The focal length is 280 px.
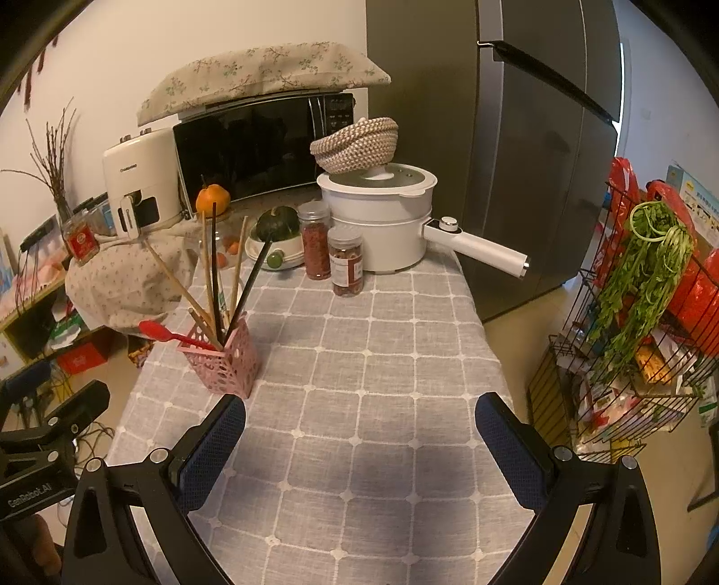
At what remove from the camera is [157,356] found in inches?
15.56

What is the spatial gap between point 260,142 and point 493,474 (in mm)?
757

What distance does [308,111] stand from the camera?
518 millimetres

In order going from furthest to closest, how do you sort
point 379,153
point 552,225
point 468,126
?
point 552,225 → point 468,126 → point 379,153

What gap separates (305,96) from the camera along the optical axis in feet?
1.607

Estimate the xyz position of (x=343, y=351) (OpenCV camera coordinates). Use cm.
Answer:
(-2.7, 5.2, 41.2)

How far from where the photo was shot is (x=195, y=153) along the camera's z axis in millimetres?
471

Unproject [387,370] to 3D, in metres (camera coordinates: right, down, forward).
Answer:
(0.037, 0.076, 0.384)

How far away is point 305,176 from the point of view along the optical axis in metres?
0.631

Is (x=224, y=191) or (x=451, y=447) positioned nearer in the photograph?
(x=451, y=447)

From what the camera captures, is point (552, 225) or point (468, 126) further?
point (552, 225)

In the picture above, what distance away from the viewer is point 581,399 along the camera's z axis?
374mm

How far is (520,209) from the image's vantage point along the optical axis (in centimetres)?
57.5

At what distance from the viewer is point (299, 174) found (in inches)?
24.46

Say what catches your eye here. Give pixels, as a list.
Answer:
- wire rack (613,433)

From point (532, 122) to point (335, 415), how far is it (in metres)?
0.700

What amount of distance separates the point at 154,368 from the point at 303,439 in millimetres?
303

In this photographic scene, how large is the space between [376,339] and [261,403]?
0.645ft
